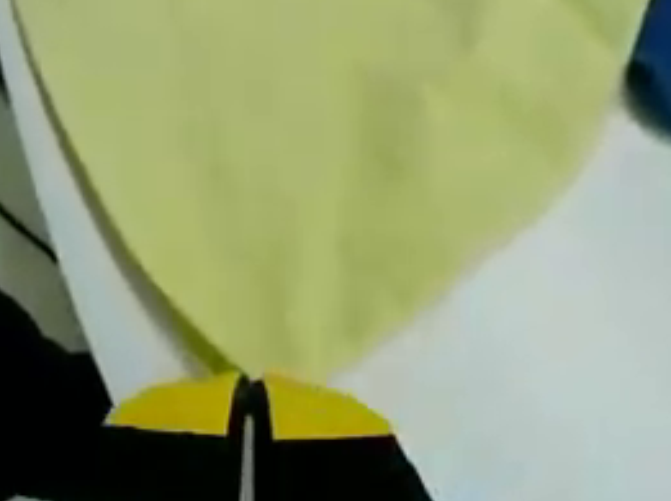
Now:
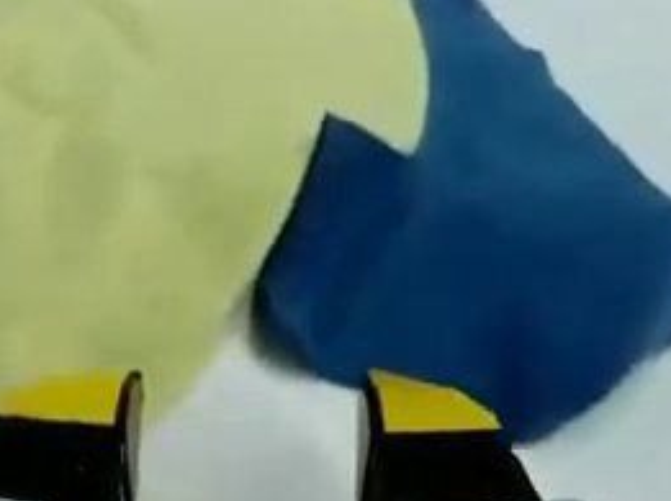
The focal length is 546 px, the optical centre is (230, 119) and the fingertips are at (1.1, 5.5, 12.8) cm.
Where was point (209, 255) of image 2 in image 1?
[593, 32]
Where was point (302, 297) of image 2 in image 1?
[667, 74]
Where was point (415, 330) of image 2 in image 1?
out of view
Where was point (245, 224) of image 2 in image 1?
[614, 10]
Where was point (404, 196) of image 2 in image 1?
out of view
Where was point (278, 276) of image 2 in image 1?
[649, 56]
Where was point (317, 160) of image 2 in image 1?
out of view
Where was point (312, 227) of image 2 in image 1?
[667, 16]
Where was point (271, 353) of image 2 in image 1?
[647, 121]
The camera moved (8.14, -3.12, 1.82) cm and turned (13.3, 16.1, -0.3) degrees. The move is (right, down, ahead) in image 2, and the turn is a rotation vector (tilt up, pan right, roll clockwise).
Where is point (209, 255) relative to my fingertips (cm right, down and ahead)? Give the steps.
In image 1: (593, 32)
Lens distortion: too large to triangulate
Estimated depth ≈ 16.5 cm
Right of the camera = (x − centre x) × depth ÷ focal length = (209 − 230) × 16.5 ÷ 546 = -0.6 cm
Down from the camera = (y − centre y) × depth ÷ focal length = (255 − 119) × 16.5 ÷ 546 = 4.1 cm
Offset = (right, down, depth) − fingertips = (-0.6, 4.1, 16.5) − (1.1, 5.5, 12.8) = (-1.7, -1.4, 3.7) cm
Would the fingertips close on that exact spot? no
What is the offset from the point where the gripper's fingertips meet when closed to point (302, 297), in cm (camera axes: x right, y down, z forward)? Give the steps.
In image 1: (667, 74)
Lens distortion: too large to triangulate
Estimated depth ≈ 15.6 cm
Right of the camera ≈ 2.1 cm
Down from the camera ≈ 5.3 cm
Offset = (right, down, depth) − fingertips = (2.1, 5.3, 15.6) − (1.1, 5.5, 12.8) = (1.0, -0.2, 2.8) cm
Would the fingertips close on that exact spot? no
